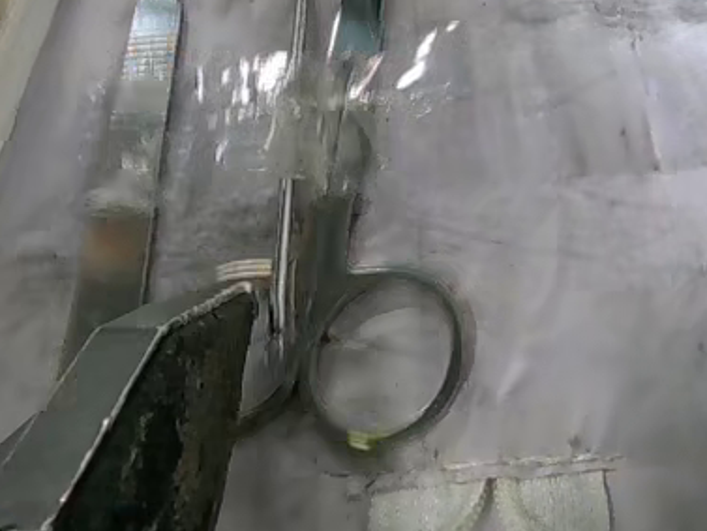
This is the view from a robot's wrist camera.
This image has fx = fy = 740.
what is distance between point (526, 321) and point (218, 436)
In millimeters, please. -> roughly 47 millimeters
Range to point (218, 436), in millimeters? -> roughly 86 millimeters
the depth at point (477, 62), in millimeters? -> roughly 133 millimeters
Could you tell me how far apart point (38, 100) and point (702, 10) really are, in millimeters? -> roughly 124 millimeters
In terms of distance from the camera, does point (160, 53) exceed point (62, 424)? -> yes
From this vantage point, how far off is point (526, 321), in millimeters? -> roughly 107 millimeters
